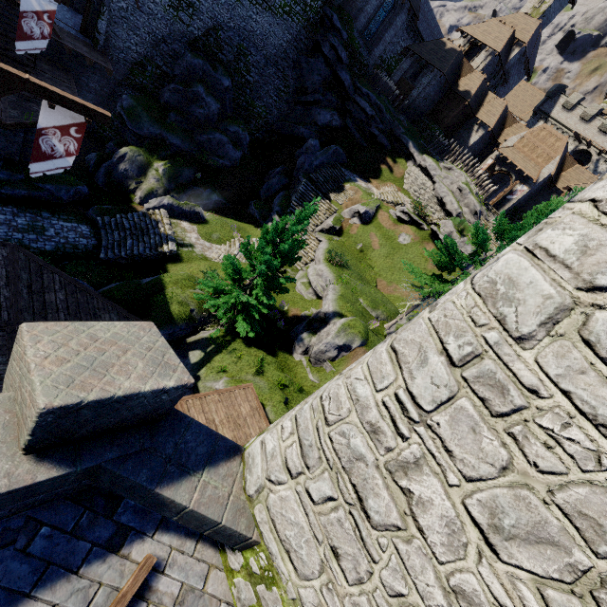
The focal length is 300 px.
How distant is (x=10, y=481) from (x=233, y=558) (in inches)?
111

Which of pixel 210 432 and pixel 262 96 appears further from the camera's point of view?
pixel 262 96

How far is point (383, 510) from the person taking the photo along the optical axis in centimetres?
274

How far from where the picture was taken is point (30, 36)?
13.6 m

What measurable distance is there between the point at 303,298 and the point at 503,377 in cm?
1725

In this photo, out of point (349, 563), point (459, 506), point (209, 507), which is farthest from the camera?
point (209, 507)

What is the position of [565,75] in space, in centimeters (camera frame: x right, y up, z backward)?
(6335, 5510, -7331)

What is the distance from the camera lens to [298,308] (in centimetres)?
1848

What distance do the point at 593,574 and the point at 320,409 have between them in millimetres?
2265

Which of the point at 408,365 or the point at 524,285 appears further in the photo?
the point at 408,365

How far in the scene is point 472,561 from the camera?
2277 millimetres

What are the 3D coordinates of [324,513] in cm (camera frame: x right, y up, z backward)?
(22, -218, -315)

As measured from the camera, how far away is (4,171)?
16.7m

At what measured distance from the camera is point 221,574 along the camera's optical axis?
13.6 ft

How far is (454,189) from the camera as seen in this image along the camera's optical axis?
1236 inches

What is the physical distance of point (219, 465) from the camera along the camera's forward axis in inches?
158

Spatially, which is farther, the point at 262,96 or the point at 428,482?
the point at 262,96

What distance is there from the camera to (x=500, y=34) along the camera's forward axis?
36.8 meters

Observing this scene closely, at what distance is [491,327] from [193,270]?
61.6ft

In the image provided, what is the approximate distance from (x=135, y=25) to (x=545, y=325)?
32.2 m

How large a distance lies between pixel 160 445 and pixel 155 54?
31.1m

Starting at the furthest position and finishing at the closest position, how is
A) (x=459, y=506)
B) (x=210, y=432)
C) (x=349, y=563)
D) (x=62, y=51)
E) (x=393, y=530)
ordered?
1. (x=62, y=51)
2. (x=210, y=432)
3. (x=349, y=563)
4. (x=393, y=530)
5. (x=459, y=506)

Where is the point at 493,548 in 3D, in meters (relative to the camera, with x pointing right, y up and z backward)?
(1.38, -1.77, -2.20)
